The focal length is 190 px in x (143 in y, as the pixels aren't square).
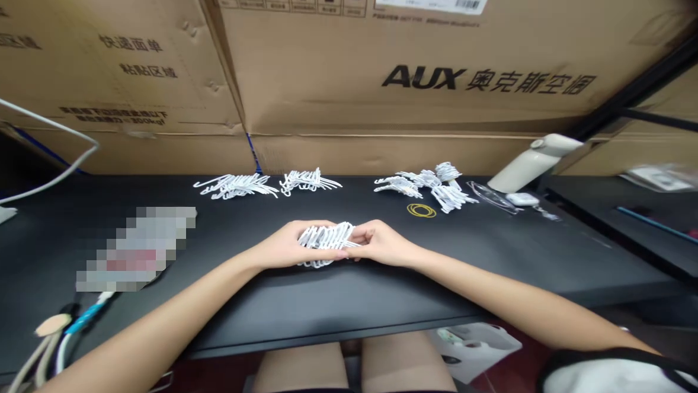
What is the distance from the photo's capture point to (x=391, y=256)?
0.23 metres

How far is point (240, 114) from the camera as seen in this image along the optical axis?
1.086 ft

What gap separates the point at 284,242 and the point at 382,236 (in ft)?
0.41

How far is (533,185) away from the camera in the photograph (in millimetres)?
538

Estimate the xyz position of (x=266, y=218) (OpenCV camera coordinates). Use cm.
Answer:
(-15.7, 5.7, 34.4)

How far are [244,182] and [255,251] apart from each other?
0.711ft

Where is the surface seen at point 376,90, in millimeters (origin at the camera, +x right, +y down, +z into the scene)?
(44, -227, 318)

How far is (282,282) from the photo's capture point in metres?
0.24

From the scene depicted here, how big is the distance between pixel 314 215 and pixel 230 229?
0.15 meters

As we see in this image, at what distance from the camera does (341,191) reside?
1.385 ft

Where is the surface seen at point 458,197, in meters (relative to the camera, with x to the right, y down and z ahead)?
(0.224, 0.004, 0.398)

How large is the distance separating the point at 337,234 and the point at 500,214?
15.97 inches

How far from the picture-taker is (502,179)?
19.85 inches

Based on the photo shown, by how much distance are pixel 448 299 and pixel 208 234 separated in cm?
38.8

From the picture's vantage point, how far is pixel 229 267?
0.635ft

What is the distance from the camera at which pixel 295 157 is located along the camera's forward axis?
41.9 cm

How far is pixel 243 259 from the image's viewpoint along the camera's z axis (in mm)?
202
